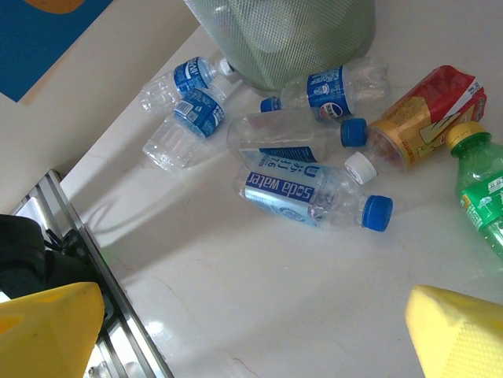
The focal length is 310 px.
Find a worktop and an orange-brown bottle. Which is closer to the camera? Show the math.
Worktop: at (236, 298), depth ≈ 33.8 cm
Orange-brown bottle: at (416, 113), depth ≈ 28.1 cm
Depths: 28.1 < 33.8
Answer: orange-brown bottle
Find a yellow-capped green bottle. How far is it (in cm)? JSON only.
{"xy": [483, 196], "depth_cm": 23.2}
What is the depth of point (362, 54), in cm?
41.3
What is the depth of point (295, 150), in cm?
34.6
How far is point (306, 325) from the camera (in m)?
0.294
